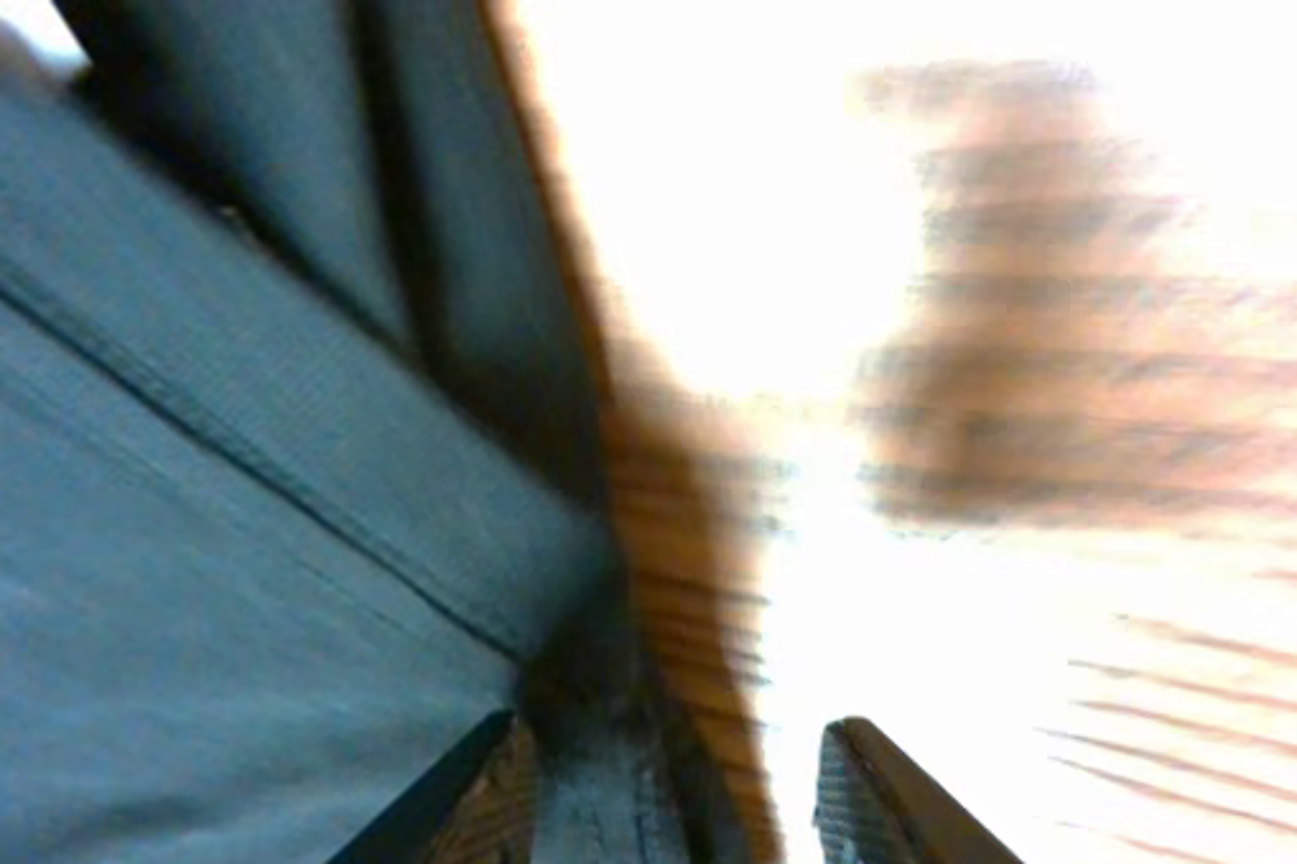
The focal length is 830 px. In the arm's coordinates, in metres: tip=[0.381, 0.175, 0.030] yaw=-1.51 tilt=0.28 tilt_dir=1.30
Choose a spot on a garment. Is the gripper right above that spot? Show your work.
Garment: at (240, 551)
Where the gripper would land: (734, 609)
Error right in the image ≈ -0.088 m
Error up in the image ≈ 0.000 m
Image right, in the arm's axes = (cos(yaw), sin(yaw)) = (cos(-1.51), sin(-1.51)) = (0.061, -0.998)
Image up, in the arm's axes = (-sin(yaw), cos(yaw)) = (0.998, 0.061)
Move = error right × image right + error up × image up = -0.088 × (0.061, -0.998) + 0.000 × (0.998, 0.061) = (-0.005, 0.088) m
Goal = tip + move = (0.381, 0.175) + (-0.005, 0.088) = (0.376, 0.263) m
Distance to move = √((-0.005)² + 0.088²) = 0.088 m
Lined up (within 0.02 m)? 0.088 ≥ 0.02, so no
